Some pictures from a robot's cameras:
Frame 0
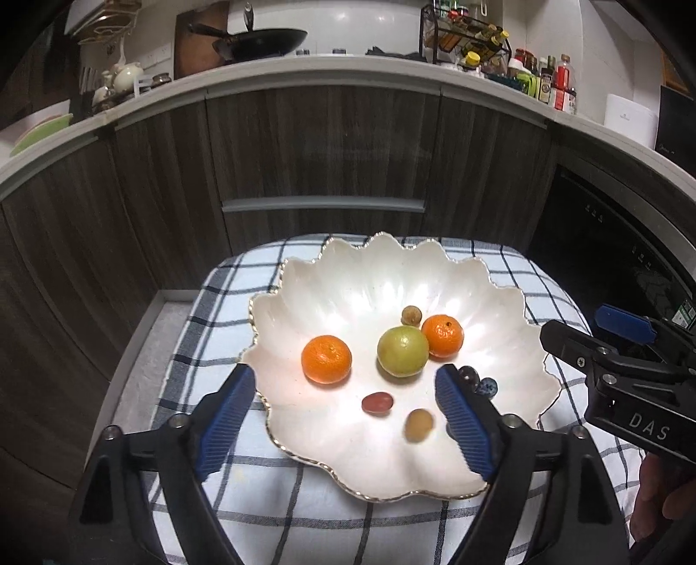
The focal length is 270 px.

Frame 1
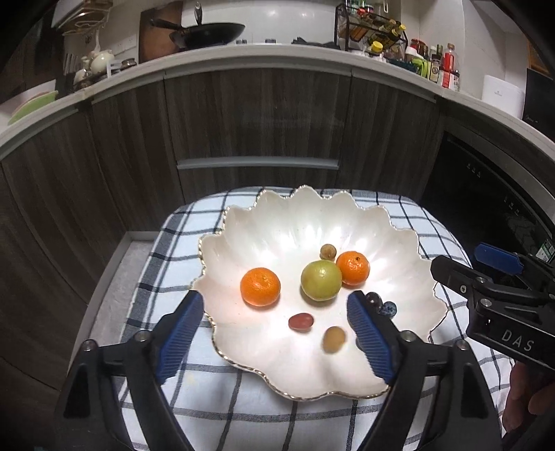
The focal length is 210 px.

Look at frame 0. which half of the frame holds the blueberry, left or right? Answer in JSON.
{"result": "right"}
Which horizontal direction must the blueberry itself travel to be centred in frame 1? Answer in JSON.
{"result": "left"}
